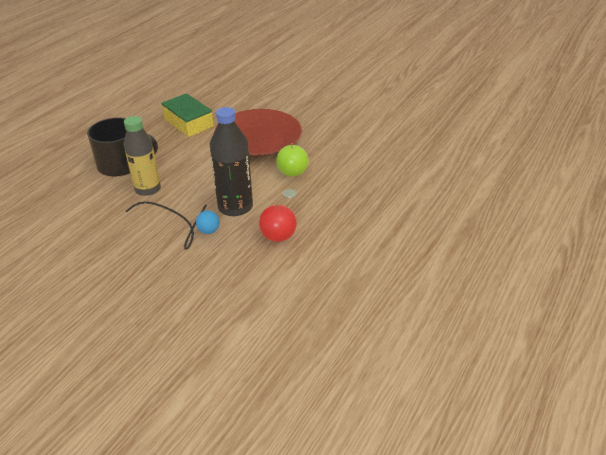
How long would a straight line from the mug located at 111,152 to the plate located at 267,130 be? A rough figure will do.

Roughly 324 millimetres.

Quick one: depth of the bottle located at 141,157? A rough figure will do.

The bottle located at 141,157 sits about 1069 millimetres away.

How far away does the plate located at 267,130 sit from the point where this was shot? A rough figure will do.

Looks like 1281 millimetres.

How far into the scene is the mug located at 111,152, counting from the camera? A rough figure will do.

Estimated at 1133 millimetres.

